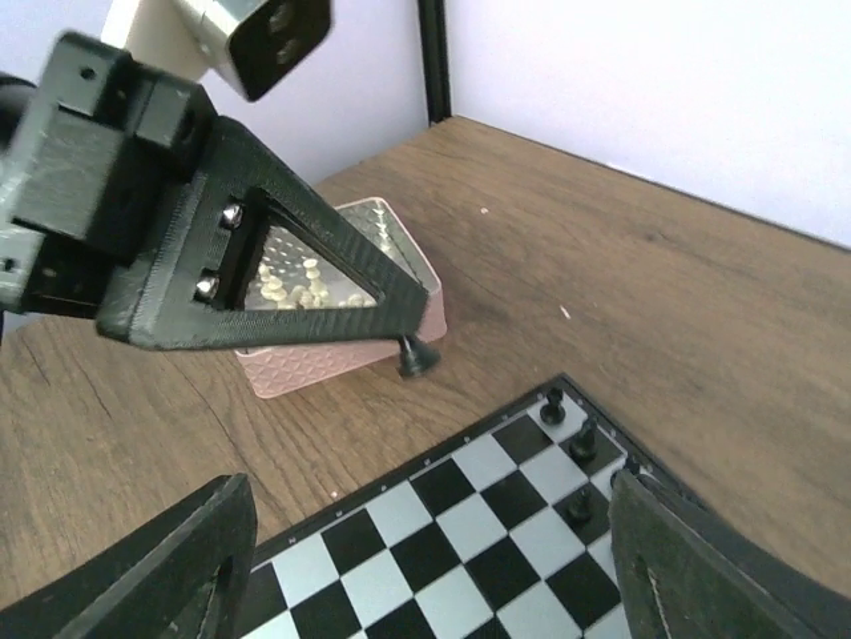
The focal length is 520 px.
claw alignment to the board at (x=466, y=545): Right by 2.2 centimeters / down by 17.8 centimeters.
the black pawn at (x=551, y=412) L/R of the jaws: Right.
forward gap from the fingertips along the gripper's axis to the black pawn at (x=551, y=412): 22.5 centimeters.
